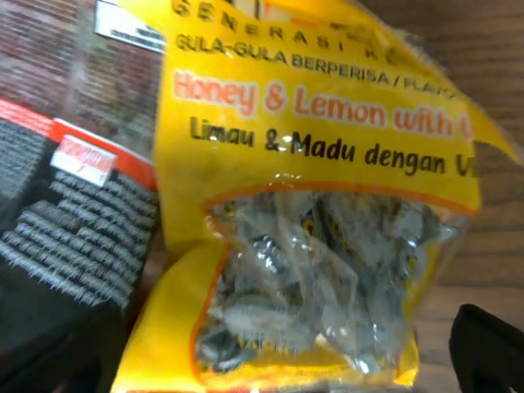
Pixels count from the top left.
I need to line up with the yellow packet. How far sideways? Answer: 0.9 centimeters to the right
Give me the depth of the yellow packet. Answer: 7.5 centimeters
